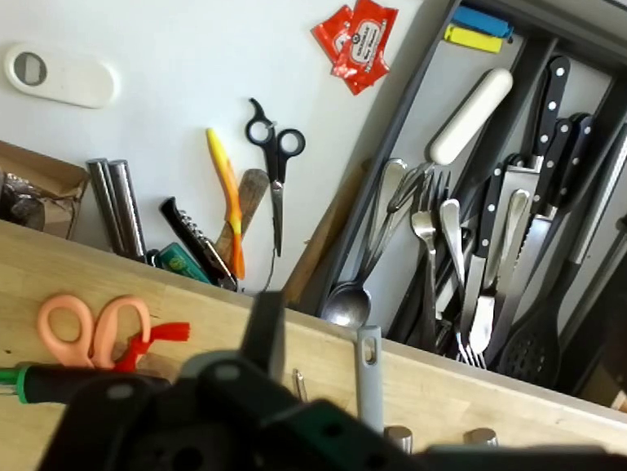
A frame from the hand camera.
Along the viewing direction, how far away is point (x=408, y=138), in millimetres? The depth is 625mm.
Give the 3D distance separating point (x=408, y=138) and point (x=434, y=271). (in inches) About 6.0in, straight-line.
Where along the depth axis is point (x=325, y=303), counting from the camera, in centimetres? About 65.7cm.
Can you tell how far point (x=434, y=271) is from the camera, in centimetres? The depth is 66.9cm.
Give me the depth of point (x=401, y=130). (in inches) It's 24.4in away.
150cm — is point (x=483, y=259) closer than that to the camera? Yes
